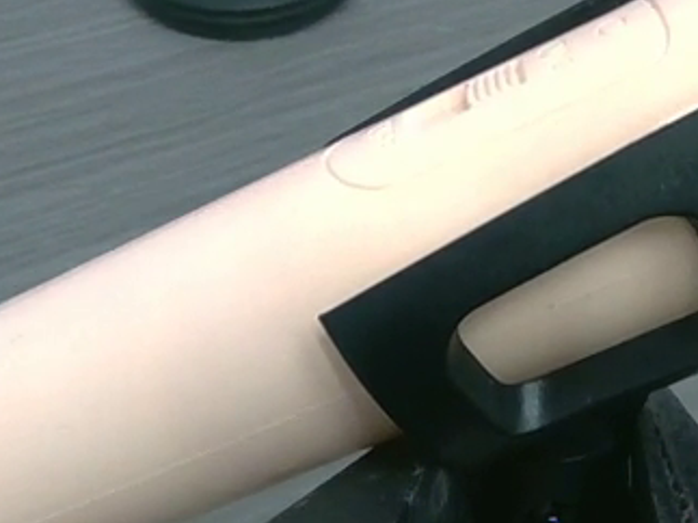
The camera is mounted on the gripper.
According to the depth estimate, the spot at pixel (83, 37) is 42.3 cm from the camera.
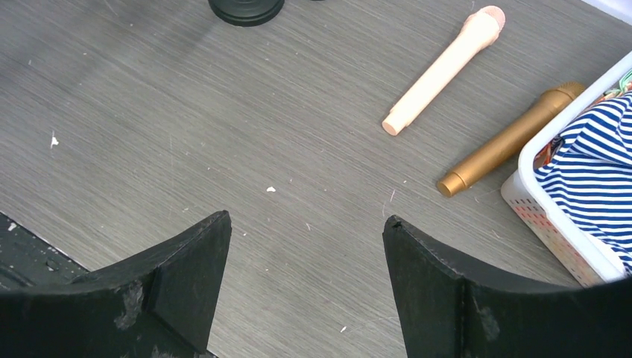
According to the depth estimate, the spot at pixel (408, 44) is 46.3 cm from the camera.
